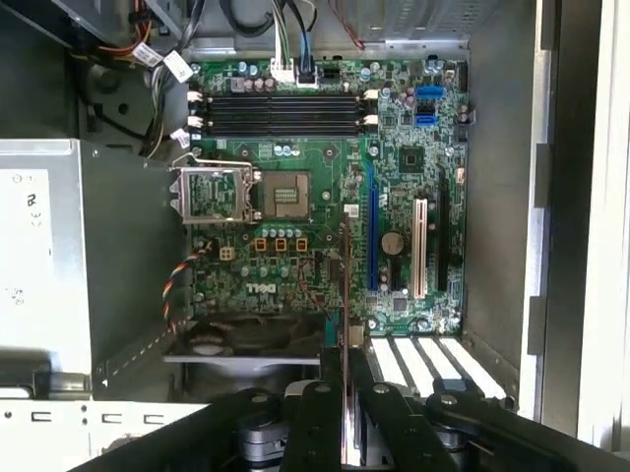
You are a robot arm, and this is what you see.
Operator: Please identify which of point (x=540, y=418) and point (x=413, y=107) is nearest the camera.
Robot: Point (x=540, y=418)
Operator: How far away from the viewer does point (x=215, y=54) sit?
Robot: 34.7 cm
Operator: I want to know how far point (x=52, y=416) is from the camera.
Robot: 20.2 cm
